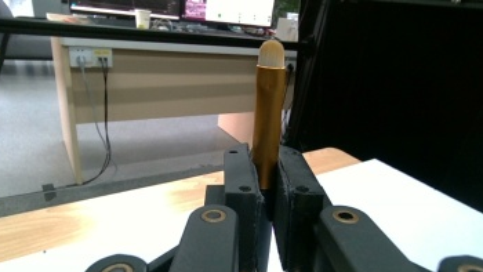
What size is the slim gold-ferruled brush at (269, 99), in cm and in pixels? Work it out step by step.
Real size ≈ 4.6 cm
Opposite edges: (263, 188), (273, 41)
Size in pixels = √((273 - 263)² + (188 - 41)²) = 147 px
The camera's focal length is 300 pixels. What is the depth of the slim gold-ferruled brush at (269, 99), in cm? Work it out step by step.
Distance from the camera = focal length × real size / size in pixels = 300 × 4.6 / 147 = 9.4 cm
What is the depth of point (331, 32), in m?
1.356
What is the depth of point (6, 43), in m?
2.927
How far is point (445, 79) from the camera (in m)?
1.002
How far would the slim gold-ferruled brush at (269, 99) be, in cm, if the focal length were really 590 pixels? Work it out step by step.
Distance from the camera = focal length × real size / size in pixels = 590 × 4.6 / 147 = 18.5 cm
